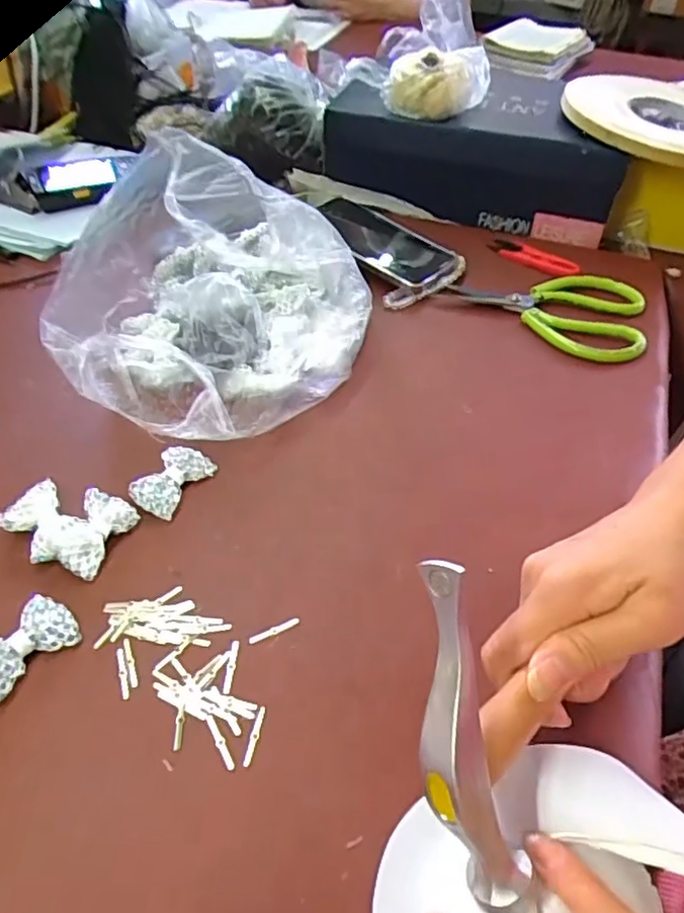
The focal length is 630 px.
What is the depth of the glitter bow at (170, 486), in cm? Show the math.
Edges: (199, 451), (142, 510)
Physical span ≈ 5.6 cm
Apparent span = √((199 − 142)² + (510 − 451)²) = 82 px
Depth = focal length × physical span / apparent span = 630 × 5.6 / 82 = 43.0 cm
